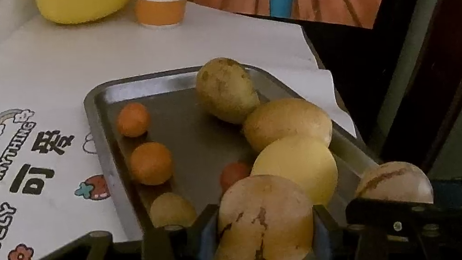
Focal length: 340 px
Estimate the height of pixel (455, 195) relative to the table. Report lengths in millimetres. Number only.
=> 61
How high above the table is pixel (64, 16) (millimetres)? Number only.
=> 23
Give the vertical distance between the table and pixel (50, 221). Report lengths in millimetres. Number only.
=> 0
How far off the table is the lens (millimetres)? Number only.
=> 183
